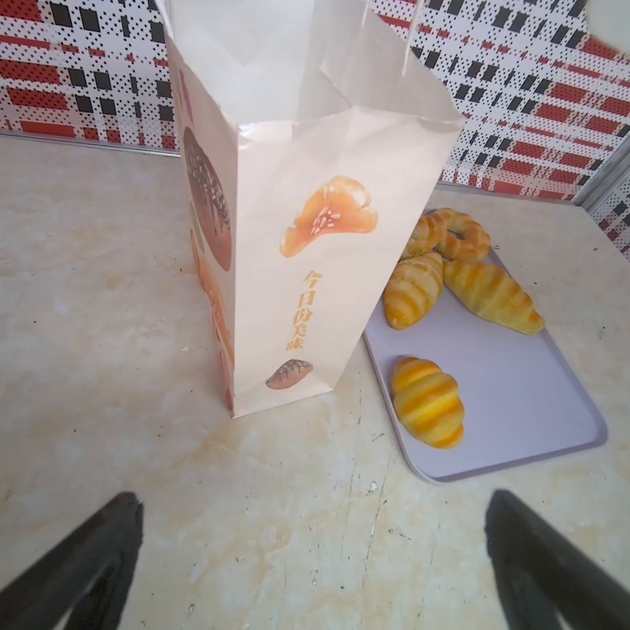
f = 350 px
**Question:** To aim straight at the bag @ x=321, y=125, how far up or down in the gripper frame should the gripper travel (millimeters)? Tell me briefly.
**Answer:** Nudge it 86 millimetres up.

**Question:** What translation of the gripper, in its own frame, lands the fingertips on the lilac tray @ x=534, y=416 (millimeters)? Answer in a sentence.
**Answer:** It's 259 millimetres to the right, 197 millimetres down and 250 millimetres forward.

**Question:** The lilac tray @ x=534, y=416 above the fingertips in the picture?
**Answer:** Yes.

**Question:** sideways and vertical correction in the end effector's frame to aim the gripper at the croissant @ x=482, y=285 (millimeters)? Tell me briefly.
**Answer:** Go 225 millimetres to the right and 92 millimetres down.

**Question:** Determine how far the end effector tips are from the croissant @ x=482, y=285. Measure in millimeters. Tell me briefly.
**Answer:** 438 millimetres away.

